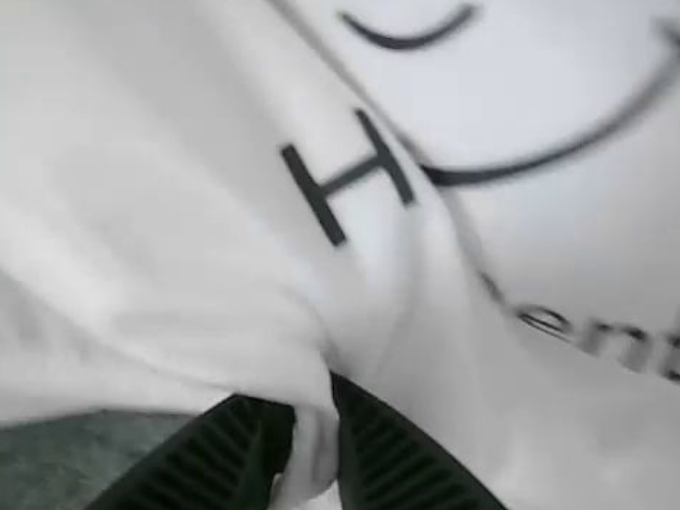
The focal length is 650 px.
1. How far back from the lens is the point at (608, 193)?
0.141 m
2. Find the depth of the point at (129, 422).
0.190 m
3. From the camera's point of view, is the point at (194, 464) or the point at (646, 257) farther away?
the point at (646, 257)
